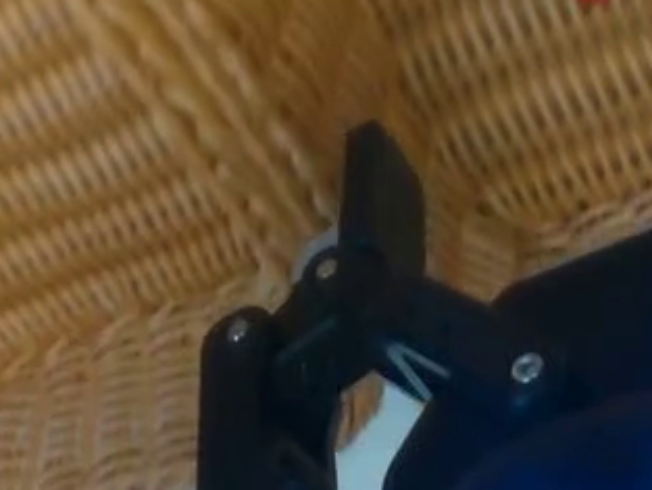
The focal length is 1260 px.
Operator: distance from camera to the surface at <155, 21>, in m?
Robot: 0.294 metres
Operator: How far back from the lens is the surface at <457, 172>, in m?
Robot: 0.371 metres
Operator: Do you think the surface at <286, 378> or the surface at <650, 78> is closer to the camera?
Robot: the surface at <286, 378>
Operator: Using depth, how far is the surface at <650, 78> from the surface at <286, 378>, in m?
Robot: 0.198 metres
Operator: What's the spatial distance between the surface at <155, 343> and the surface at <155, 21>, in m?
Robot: 0.161 metres
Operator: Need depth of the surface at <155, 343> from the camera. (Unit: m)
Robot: 0.430 metres
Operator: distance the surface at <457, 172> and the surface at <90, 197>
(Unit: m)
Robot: 0.115 metres
